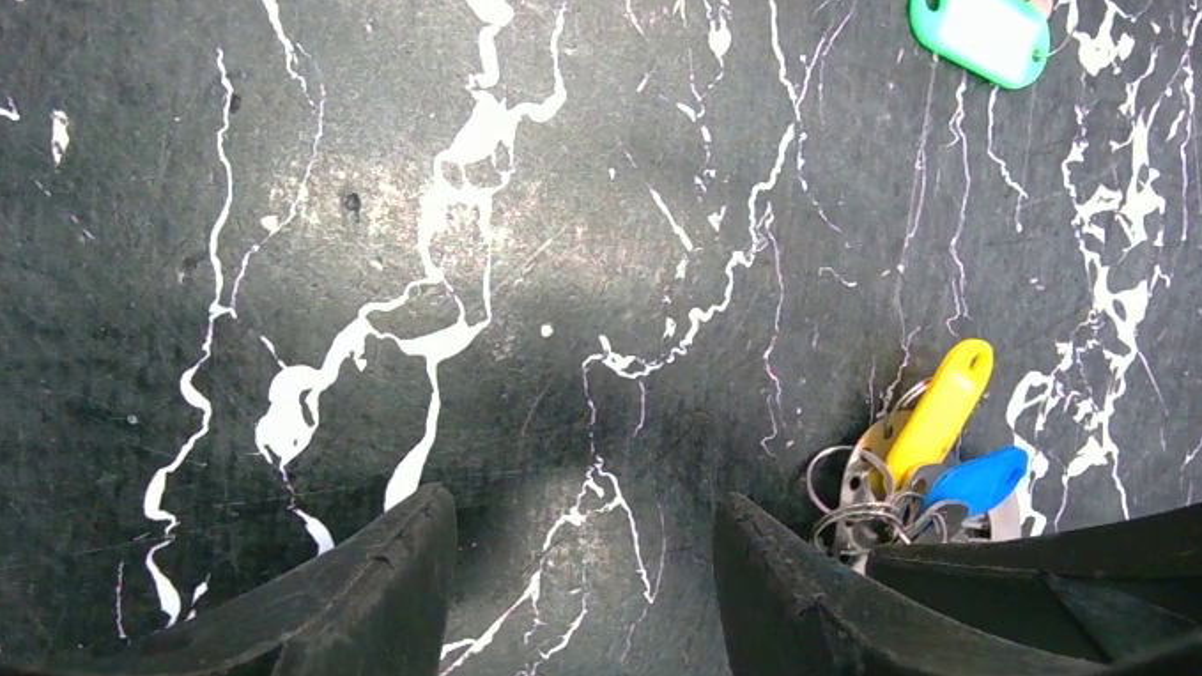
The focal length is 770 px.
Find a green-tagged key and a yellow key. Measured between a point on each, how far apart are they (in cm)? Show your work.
Green-tagged key: at (979, 27), depth ≈ 20.7 cm
Yellow key: at (942, 409), depth ≈ 20.3 cm
Offset in the image plane ≈ 10.5 cm
Depth offset = 20.7 - 20.3 = 0.4 cm
Distance = √(offset in the image plane² + depth offset²) = √(10.5² + 0.4²) = 10.5 cm
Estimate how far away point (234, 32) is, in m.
0.14
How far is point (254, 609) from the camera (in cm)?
8.7
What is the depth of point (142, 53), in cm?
13.8
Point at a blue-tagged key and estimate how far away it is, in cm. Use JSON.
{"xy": [979, 483], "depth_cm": 20.8}
